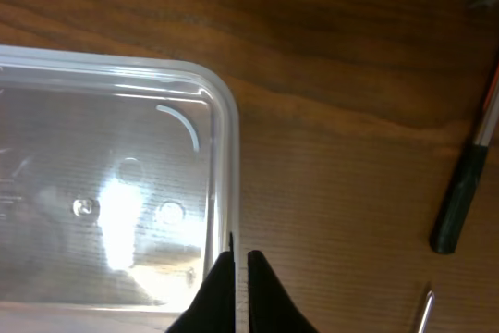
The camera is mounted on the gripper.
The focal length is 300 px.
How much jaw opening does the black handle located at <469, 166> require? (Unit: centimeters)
1.7 cm
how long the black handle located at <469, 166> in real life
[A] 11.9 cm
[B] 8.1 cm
[B]
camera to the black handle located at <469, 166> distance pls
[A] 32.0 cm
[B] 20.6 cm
[B]
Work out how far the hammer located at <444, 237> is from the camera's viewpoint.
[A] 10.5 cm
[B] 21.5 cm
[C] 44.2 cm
[B]
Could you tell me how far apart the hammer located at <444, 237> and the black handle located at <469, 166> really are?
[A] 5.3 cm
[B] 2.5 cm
[A]
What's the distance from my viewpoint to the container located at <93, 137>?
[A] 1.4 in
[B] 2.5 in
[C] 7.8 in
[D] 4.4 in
[C]
